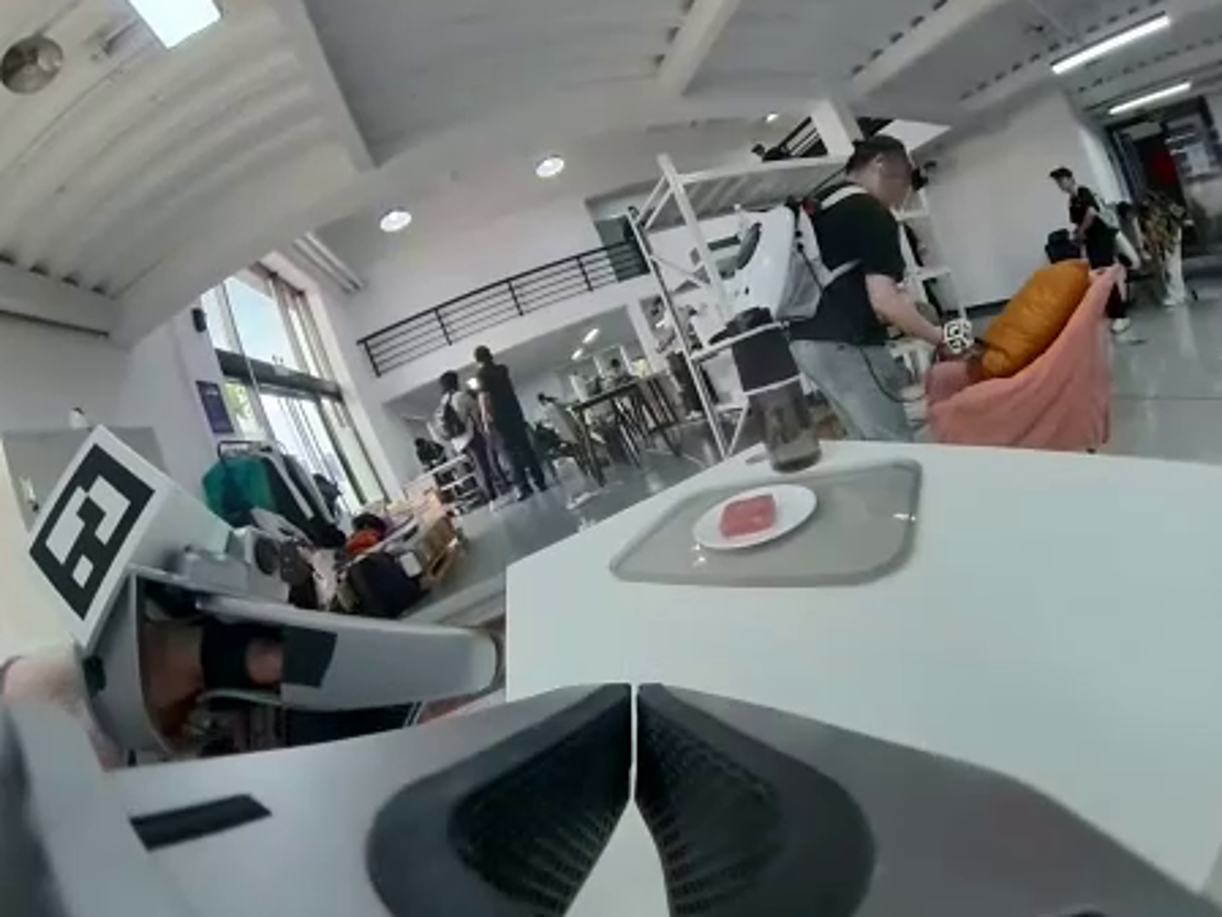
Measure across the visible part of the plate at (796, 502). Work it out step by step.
Real size ≈ 15.7 cm
Opposite edges: (694, 536), (815, 496)
Size in pixels = √((815 − 694)² + (536 − 496)²) = 127 px
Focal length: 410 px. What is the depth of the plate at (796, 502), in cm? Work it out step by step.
Distance from the camera = focal length × real size / size in pixels = 410 × 15.7 / 127 = 50.7 cm
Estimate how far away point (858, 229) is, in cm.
113.7
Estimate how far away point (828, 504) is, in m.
0.444
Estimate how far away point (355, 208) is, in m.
1.942
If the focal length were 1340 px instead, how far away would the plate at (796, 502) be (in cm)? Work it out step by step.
Distance from the camera = focal length × real size / size in pixels = 1340 × 15.7 / 127 = 165.7 cm
